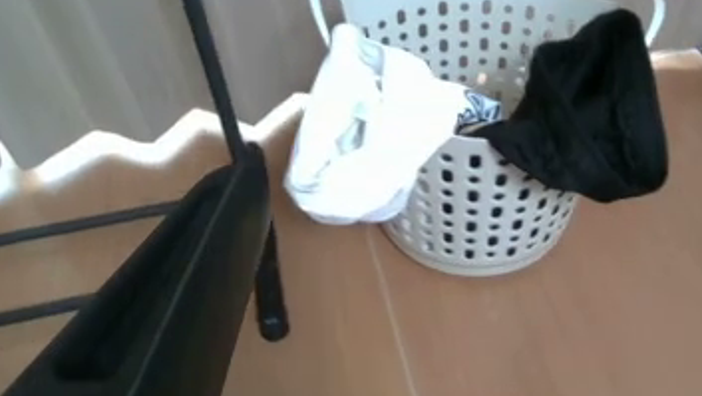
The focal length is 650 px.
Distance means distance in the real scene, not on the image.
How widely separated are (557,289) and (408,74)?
42.6 centimetres

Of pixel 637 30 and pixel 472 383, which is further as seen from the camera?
pixel 472 383

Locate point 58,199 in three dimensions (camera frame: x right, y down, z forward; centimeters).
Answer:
(-49.6, 0.4, 121.3)

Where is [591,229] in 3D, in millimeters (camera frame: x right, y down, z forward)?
(401, 53, 1036)

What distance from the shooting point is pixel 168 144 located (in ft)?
4.187

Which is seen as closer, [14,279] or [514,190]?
[514,190]

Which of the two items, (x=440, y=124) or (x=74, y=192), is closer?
(x=440, y=124)

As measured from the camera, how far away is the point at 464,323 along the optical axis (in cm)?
94.1

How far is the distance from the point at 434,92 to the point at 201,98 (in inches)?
24.60

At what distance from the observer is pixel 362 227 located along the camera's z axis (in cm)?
108.9

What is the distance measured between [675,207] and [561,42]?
47.5cm

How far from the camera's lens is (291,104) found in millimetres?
1308

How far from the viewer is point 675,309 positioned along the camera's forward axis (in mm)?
918

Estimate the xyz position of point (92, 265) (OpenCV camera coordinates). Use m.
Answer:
(-0.400, 0.107, 1.097)

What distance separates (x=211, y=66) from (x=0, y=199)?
59.0 centimetres

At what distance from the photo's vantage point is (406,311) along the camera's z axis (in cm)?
96.9

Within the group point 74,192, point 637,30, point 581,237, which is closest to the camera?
point 637,30

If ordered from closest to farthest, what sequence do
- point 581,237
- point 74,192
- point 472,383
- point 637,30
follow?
point 637,30 → point 472,383 → point 581,237 → point 74,192

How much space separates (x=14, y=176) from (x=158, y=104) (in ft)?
0.914

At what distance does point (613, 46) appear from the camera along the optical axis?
2.427 feet

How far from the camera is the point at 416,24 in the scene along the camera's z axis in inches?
40.26

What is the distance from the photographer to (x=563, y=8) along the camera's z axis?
960mm

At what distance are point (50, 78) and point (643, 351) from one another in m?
1.038
